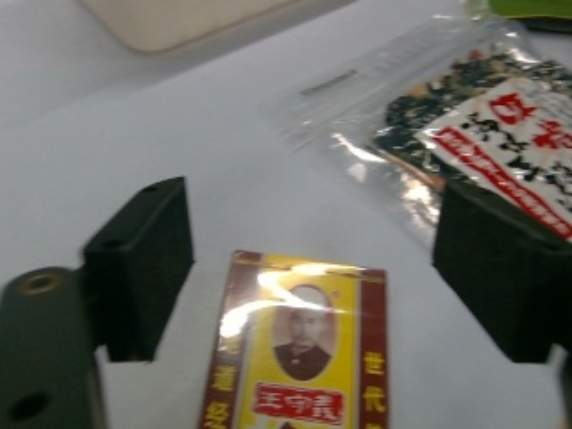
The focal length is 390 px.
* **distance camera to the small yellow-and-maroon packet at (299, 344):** 128 millimeters
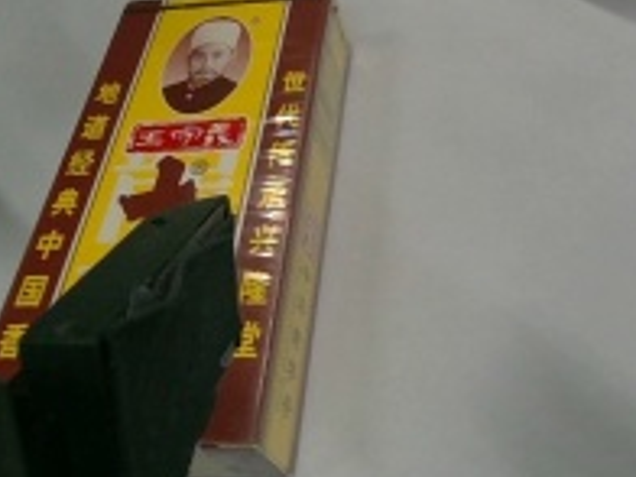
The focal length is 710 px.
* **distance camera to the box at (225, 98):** 170 millimeters
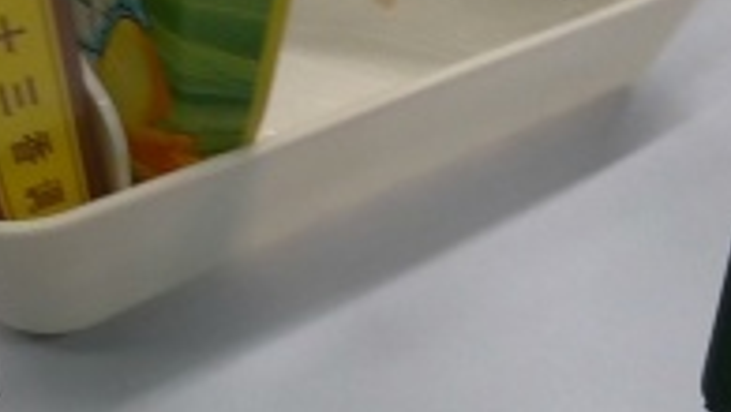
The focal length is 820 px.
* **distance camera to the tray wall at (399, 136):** 192 millimeters
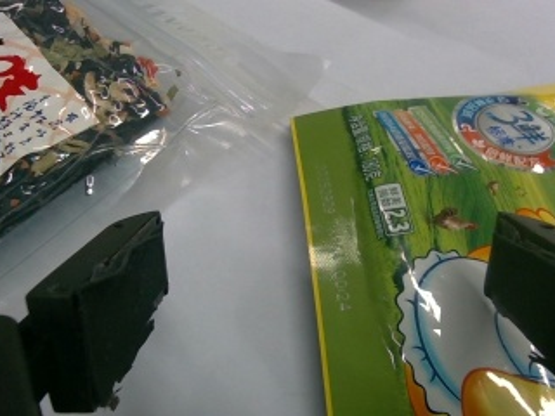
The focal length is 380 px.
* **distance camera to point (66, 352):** 62 millimeters
